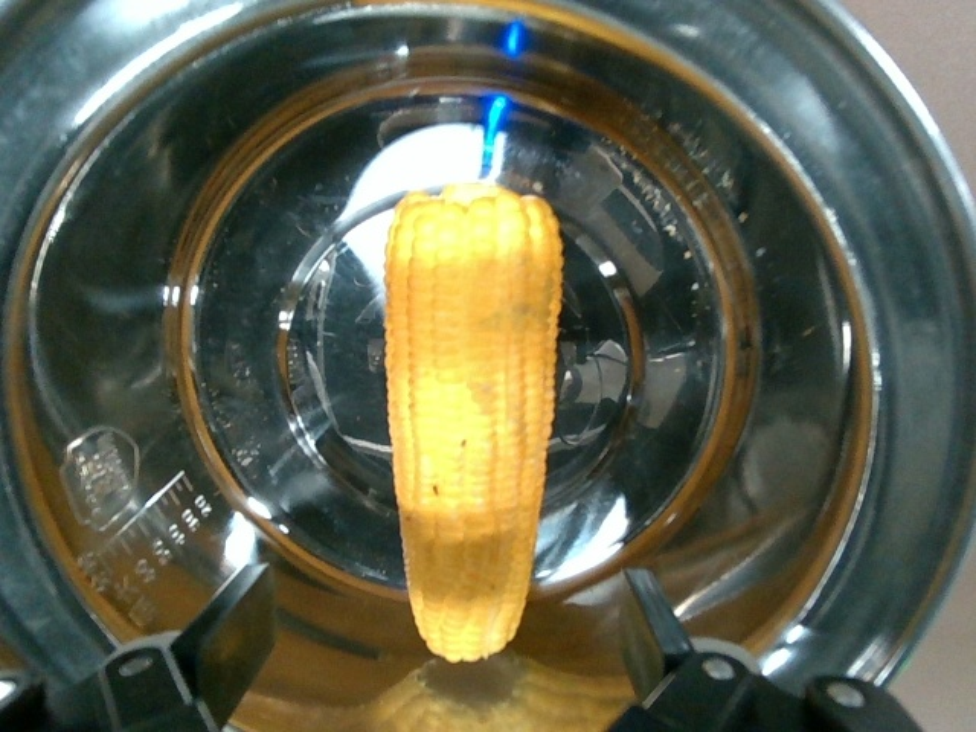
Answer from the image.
Query: how long the corn at x=470, y=475 in real life
A rough figure will do.
Result: It's about 15 centimeters long.
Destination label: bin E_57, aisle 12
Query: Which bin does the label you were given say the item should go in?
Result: The label says it should go in bin E_57.
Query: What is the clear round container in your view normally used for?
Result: Holding, mixing or measuring food
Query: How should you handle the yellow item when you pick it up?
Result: I should grip it gently but firmly around its sides so I don't crush its surface or let it slip.
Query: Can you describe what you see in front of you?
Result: I see a yellow ear of corn in a clear, round glass bowl with measurement markings on its side. The bowl is shiny with bright reflections, including small blue glints near the top. My two dark gripper fingers are at the bottom of the view.
Query: width of the corn at x=470, y=475? A rough figure will do.
Result: Probably around 5 centimeters.
